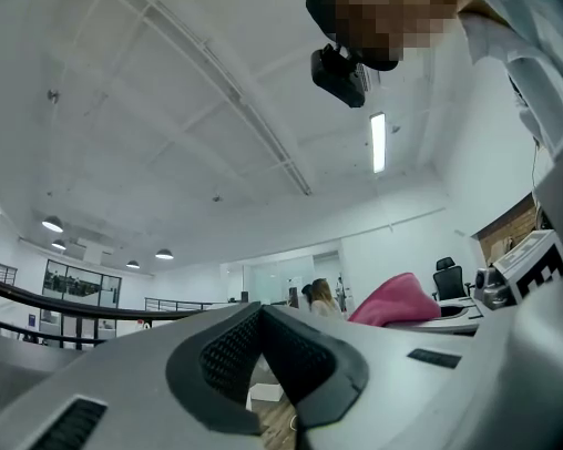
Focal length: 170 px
[INFO] depth reading for point (391,184): 3.23 metres
[INFO] point (320,166) z-depth: 3.26 metres
[INFO] straight-line distance point (320,166) to point (287,223): 1.47 metres
